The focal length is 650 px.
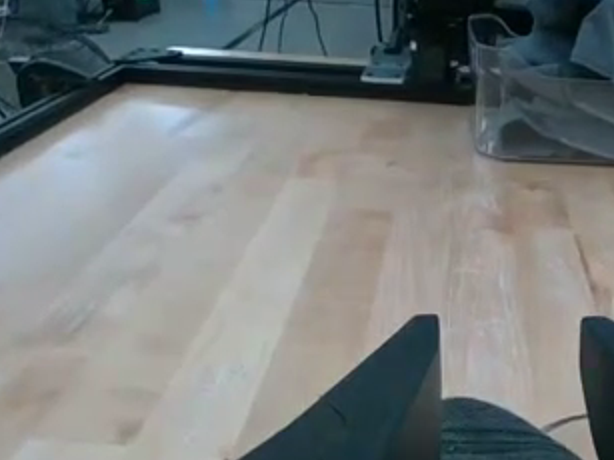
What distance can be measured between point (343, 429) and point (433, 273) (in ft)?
1.204

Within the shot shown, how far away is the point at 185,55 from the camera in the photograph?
33.79 inches

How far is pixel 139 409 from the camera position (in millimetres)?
335

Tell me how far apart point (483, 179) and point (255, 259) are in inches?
8.77

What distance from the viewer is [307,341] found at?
0.373m

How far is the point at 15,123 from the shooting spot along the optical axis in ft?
2.138

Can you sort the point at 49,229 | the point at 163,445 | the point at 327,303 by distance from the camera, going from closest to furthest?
the point at 163,445
the point at 327,303
the point at 49,229

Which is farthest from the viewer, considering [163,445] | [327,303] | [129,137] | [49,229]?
[129,137]

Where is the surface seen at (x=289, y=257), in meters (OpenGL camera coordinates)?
(-0.010, -0.018, -0.455)

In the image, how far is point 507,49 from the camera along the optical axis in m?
0.566

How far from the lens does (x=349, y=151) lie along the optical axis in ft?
2.029

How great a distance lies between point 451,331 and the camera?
1.218ft

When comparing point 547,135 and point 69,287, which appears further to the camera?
point 547,135

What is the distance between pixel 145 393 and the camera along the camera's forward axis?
34.5 cm

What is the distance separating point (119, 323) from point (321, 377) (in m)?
0.127

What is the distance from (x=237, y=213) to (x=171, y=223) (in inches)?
1.88

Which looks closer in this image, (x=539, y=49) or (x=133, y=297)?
(x=133, y=297)

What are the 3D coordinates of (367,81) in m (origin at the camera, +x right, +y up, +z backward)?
(0.071, 0.174, -0.755)

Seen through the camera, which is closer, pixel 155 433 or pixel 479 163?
pixel 155 433

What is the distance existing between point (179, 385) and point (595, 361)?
284 mm

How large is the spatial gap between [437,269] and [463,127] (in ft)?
0.937

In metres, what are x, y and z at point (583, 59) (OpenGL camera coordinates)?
(0.235, 0.147, -0.519)

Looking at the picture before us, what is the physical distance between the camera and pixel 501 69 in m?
0.566
